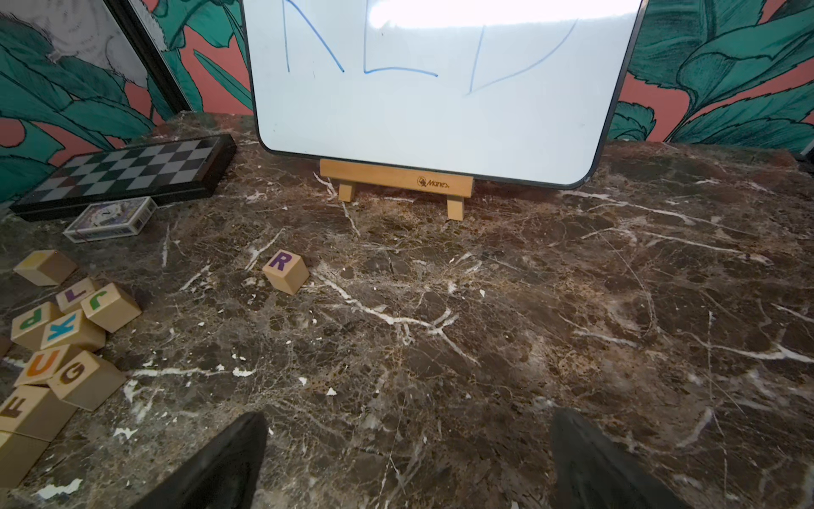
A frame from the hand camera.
If a person has spotted the letter block at 286,271, is looking rightward in the picture the right advice for finding the wooden easel?
a: no
b: yes
Answer: b: yes
If the wooden easel were nudged slightly to the right from the camera's view, would the wooden easel and the letter block at 286,271 end up further apart or closer together?
a: closer together
b: further apart
Answer: b: further apart
If a horizontal line swept down the image from its top edge, which would it touch first, the letter block at 286,271 or the wooden easel?
a: the wooden easel
b: the letter block
Answer: a: the wooden easel
